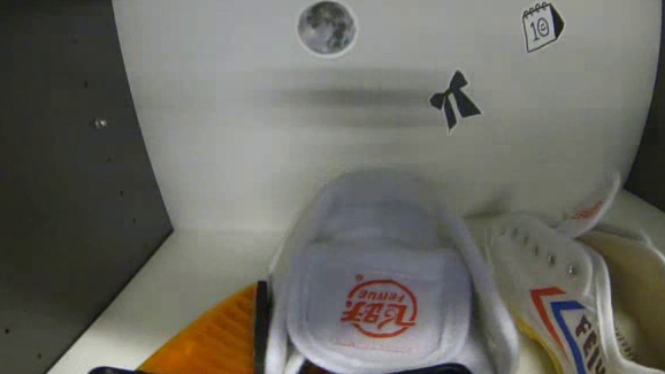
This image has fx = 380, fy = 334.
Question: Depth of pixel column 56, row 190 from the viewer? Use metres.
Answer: 0.169 m

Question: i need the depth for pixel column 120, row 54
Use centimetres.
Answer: 21.7 cm

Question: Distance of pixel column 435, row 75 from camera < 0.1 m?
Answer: No

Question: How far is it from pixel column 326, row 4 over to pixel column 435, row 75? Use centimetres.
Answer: 9.6 cm

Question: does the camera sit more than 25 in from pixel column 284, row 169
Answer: No

